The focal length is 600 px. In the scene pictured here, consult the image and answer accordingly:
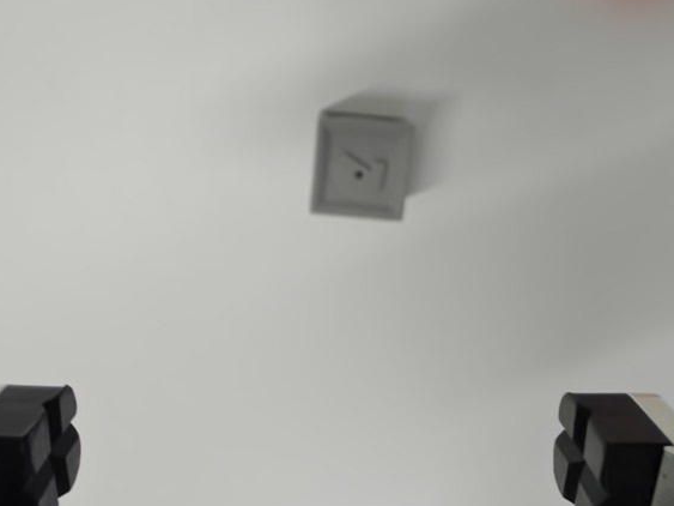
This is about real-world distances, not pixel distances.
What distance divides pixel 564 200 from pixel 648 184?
53 millimetres

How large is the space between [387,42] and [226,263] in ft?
0.576

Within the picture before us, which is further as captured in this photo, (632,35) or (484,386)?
(484,386)

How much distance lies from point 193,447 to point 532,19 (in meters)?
0.371

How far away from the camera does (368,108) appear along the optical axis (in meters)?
0.379

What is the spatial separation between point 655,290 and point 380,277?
0.185 m

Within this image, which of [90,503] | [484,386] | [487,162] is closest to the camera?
[487,162]

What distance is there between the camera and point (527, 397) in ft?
1.440

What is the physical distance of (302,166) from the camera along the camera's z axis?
390 mm

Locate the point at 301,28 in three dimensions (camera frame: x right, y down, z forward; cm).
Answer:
(-2.2, -13.5, 36.5)

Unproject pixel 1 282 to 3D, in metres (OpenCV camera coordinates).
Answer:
(-0.229, 0.020, 0.414)

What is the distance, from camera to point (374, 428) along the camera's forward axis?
0.447 meters

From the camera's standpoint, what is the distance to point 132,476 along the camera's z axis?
0.460 m

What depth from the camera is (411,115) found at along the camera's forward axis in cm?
38.0

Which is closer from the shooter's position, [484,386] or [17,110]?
[17,110]

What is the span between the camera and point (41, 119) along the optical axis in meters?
0.381

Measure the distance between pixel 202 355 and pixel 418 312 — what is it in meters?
0.155

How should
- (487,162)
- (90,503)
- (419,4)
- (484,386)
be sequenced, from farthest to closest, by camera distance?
(90,503) → (484,386) → (487,162) → (419,4)

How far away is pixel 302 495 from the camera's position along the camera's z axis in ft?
1.524

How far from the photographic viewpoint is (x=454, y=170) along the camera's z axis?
1.282ft

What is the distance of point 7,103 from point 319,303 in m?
0.236

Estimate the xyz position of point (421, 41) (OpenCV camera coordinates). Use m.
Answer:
(0.051, -0.128, 0.367)
